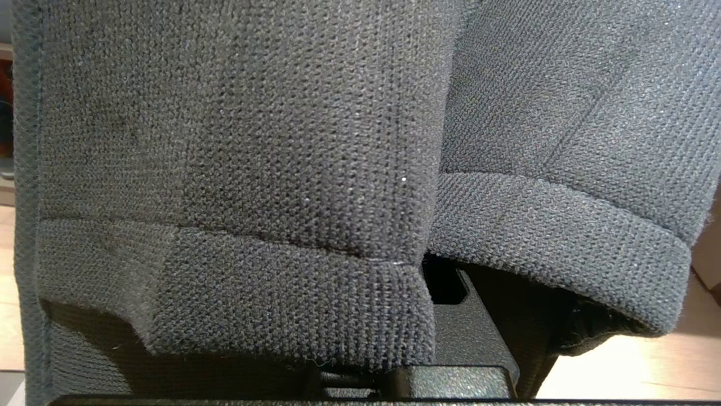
**Question:** I'm checking: point (570,379) further than 1.3 meters from the camera?
**Answer:** no

